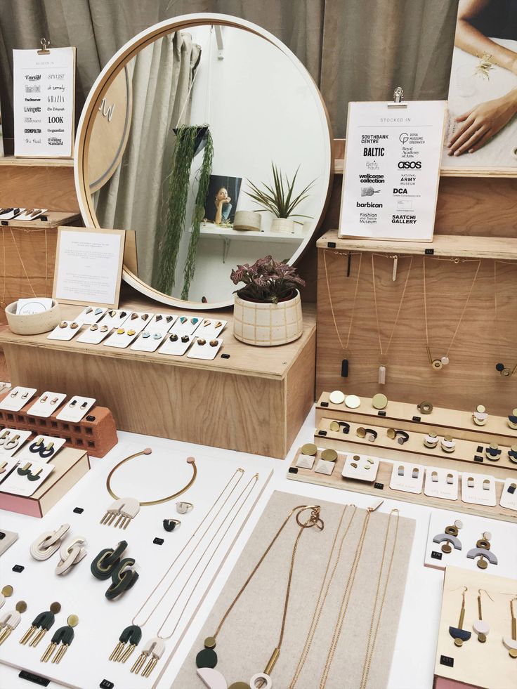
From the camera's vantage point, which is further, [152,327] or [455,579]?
[152,327]

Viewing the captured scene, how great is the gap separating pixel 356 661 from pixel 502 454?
0.73 meters

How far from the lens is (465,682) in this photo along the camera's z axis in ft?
3.11

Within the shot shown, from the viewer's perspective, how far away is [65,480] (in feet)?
4.83

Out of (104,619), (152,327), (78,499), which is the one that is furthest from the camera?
(152,327)

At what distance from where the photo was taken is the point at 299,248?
173 cm

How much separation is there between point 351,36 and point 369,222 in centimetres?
60

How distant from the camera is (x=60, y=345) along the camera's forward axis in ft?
5.49

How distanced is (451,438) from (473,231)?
23.7 inches

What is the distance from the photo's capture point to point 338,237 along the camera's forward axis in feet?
5.35

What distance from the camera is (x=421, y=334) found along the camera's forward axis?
1.62 meters

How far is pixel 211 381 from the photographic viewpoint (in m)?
1.57

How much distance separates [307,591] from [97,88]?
165 centimetres

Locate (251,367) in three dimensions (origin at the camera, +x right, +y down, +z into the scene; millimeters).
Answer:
(-19, 61, 1487)

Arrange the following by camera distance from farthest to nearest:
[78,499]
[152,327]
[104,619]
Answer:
1. [152,327]
2. [78,499]
3. [104,619]

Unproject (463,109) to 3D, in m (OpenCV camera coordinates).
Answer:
(0.57, -0.66, 1.58)

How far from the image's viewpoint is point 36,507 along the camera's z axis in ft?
4.55

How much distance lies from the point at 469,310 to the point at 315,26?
0.98m

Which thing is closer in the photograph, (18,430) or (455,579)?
(455,579)

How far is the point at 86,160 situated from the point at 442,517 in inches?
62.4

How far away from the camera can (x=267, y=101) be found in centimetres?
170

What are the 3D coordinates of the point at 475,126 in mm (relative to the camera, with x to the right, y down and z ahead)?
(610, -611, 1580)
